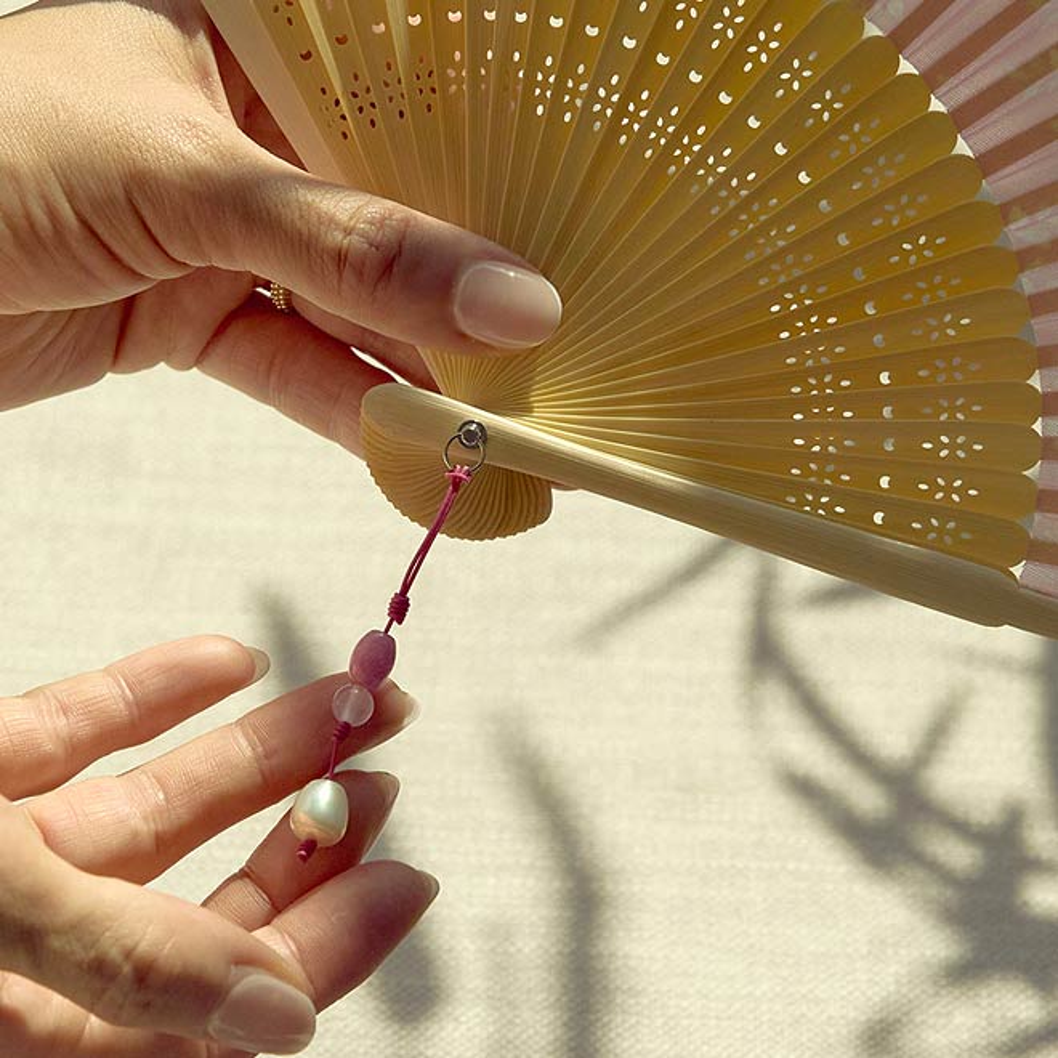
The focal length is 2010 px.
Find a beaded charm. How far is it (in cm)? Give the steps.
Pixel: (374, 670)
Endpoints: (300, 860), (473, 424)
Apparent span = √((473 - 300)² + (860 - 424)²) = 469 px
Physical span ≈ 8.3 cm
Distance from the camera = focal length · physical span / apparent span = 2010 · 8.3 / 469 = 35.6 cm
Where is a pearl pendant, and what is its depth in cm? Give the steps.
Pixel: (321, 813)
Endpoints: (316, 843), (327, 779)
Apparent span = √((327 - 316)² + (843 - 779)²) = 65 px
Physical span ≈ 1.1 cm
Distance from the camera = focal length · physical span / apparent span = 2010 · 1.1 / 65 = 34.0 cm
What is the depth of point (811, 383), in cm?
35.5
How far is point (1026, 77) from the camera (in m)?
0.332
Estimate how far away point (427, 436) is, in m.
0.354
